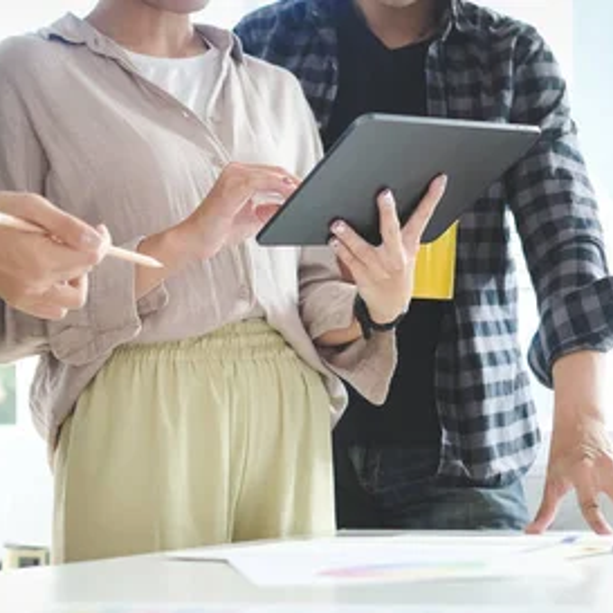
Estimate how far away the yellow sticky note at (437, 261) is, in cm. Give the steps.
Edges: (451, 224), (446, 300)
Actual size ≈ 9.5 cm
Size in pixels = √((451 − 446)² + (300 − 224)²) = 76 px
Focal length ≈ 1440 px
Depth = focal length × actual size / size in pixels = 1440 × 9.5 / 76 = 180.0 cm
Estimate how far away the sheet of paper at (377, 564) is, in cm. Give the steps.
Edges: (183, 559), (578, 544)
Actual size ≈ 29.6 cm
Size in pixels = √((578 − 183)² + (559 − 544)²) = 395 px
Depth = focal length × actual size / size in pixels = 1440 × 29.6 / 395 = 107.9 cm
